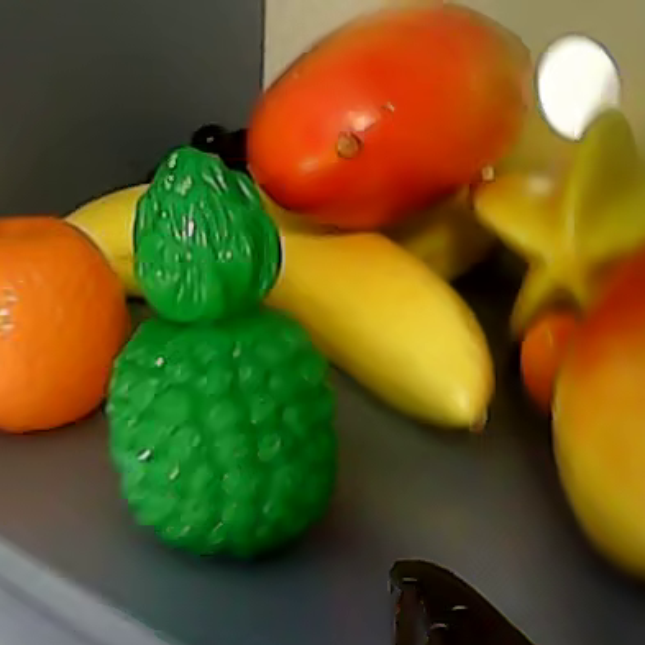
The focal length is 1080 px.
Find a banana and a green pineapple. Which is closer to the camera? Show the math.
Banana: at (375, 329), depth ~ 27.0 cm
Green pineapple: at (219, 396), depth ~ 18.7 cm
Comparison: 18.7 < 27.0
Answer: green pineapple
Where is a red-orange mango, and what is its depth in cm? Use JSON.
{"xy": [391, 109], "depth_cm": 27.4}
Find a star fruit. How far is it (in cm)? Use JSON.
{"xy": [580, 205], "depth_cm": 26.6}
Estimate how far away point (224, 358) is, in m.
0.19
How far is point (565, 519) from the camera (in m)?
0.22
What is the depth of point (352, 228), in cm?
30.7
